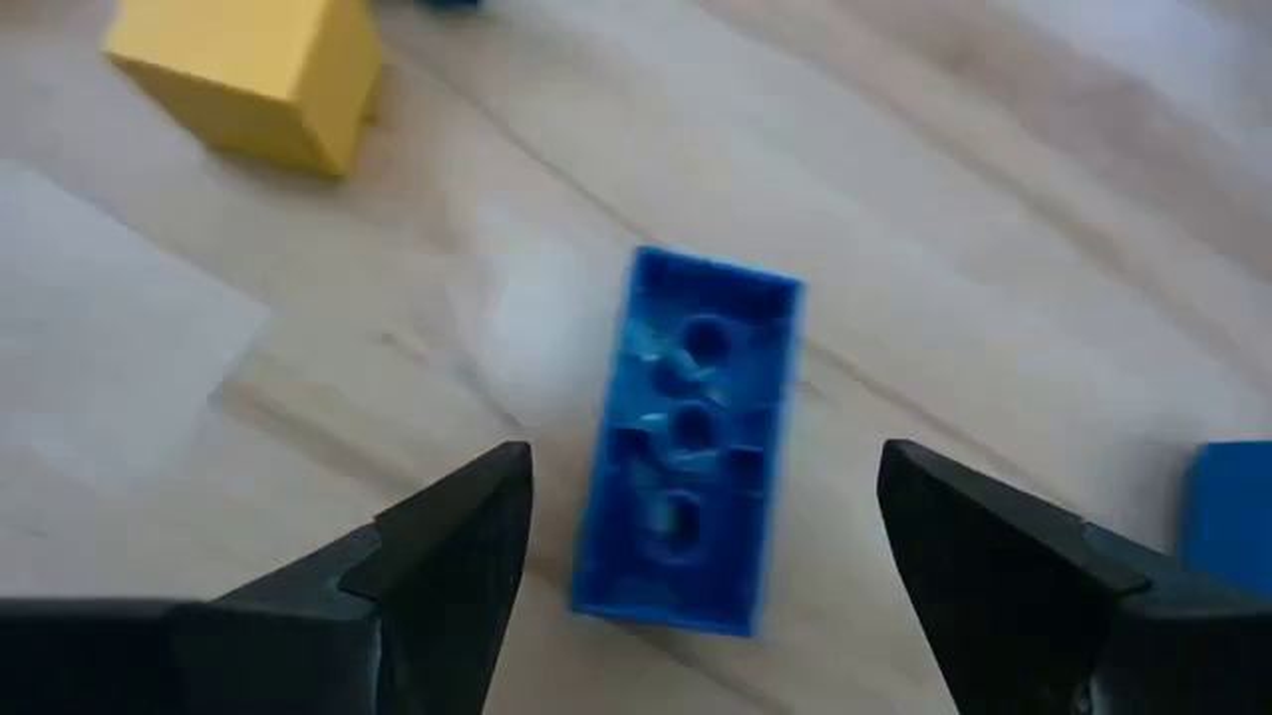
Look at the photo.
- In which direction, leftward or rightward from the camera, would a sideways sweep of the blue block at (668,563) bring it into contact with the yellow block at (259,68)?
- Leftward.
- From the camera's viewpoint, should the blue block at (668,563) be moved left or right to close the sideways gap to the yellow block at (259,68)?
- Left.
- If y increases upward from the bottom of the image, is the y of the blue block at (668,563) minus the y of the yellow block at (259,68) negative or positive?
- Negative.
